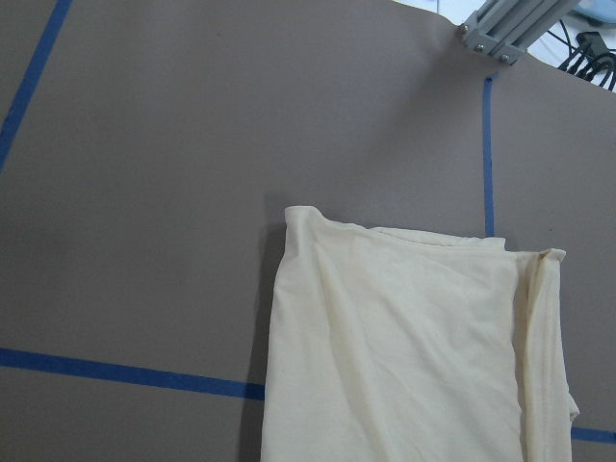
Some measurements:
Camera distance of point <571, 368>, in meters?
0.402 meters
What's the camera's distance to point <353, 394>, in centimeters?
32.7 centimeters
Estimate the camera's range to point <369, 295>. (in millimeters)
359 millimeters
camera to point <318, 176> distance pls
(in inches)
14.9 inches
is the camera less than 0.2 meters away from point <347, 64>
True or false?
False
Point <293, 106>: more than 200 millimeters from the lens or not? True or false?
True
